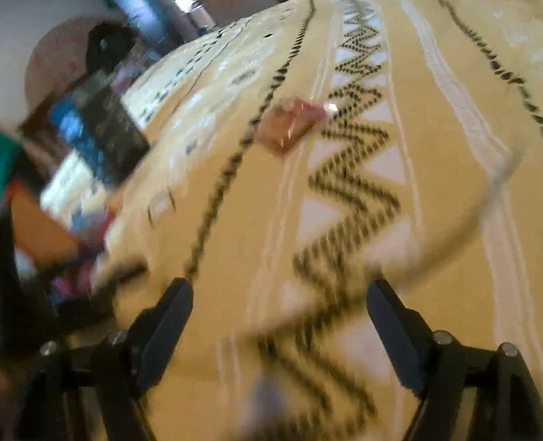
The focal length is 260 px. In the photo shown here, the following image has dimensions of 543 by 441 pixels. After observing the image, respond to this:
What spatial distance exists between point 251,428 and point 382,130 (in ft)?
0.804

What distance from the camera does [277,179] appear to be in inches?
9.17

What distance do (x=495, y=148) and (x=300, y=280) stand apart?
0.180m

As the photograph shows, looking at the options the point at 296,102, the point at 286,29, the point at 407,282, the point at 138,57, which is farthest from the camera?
the point at 138,57

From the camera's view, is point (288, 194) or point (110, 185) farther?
point (110, 185)

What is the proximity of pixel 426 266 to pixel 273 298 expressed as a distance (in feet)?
0.322

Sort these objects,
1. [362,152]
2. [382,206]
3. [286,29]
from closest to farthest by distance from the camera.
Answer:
[382,206], [362,152], [286,29]

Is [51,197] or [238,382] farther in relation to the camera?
[51,197]

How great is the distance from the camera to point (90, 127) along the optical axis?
1.024 ft

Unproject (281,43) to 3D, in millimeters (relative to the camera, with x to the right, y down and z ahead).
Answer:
(21, -371, 462)

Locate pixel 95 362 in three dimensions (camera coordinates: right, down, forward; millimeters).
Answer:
(-52, 42, 57)

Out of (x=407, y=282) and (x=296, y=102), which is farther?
(x=296, y=102)

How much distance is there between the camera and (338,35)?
1.254 ft

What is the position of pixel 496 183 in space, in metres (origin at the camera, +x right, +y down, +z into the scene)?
(0.154, -0.025, 0.130)

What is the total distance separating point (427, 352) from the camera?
64 mm

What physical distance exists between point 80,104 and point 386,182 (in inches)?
16.11

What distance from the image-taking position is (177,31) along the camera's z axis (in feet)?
8.189

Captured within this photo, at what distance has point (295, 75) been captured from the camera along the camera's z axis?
347mm

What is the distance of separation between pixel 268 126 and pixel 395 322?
23.8 cm

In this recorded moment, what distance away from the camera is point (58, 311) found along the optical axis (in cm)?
13.2

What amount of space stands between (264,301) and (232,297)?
0.088 feet

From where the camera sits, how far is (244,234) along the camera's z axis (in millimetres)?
212

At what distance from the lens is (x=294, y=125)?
0.827 ft
